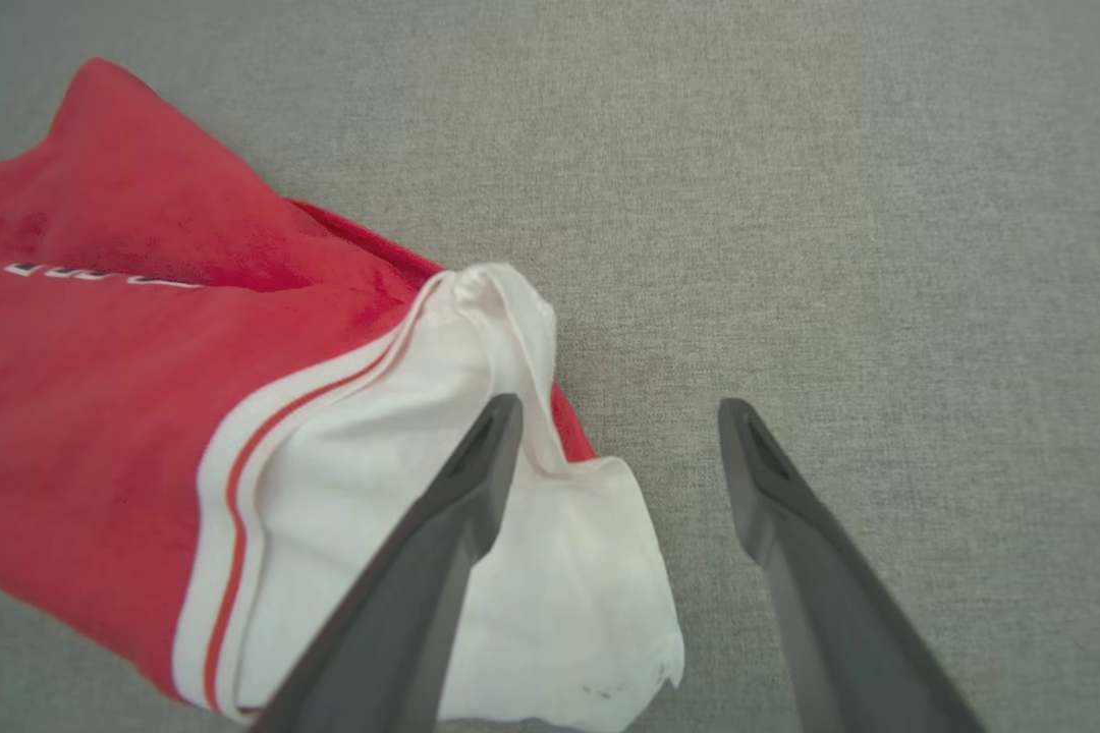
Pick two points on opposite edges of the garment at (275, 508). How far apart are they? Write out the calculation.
Actual span: about 13.7 cm
Edges: (180, 696), (407, 252)
Apparent span = sqrt((407 - 180)^2 + (696 - 252)^2) = 499 px
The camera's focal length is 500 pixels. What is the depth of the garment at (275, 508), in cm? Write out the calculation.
Depth = focal length * actual span / apparent span = 500 * 13.7 / 499 = 13.7 cm
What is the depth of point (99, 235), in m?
0.163
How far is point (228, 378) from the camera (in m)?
0.134
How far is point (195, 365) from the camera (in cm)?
13.6
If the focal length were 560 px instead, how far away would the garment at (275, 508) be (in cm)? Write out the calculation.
Depth = focal length * actual span / apparent span = 560 * 13.7 / 499 = 15.4 cm
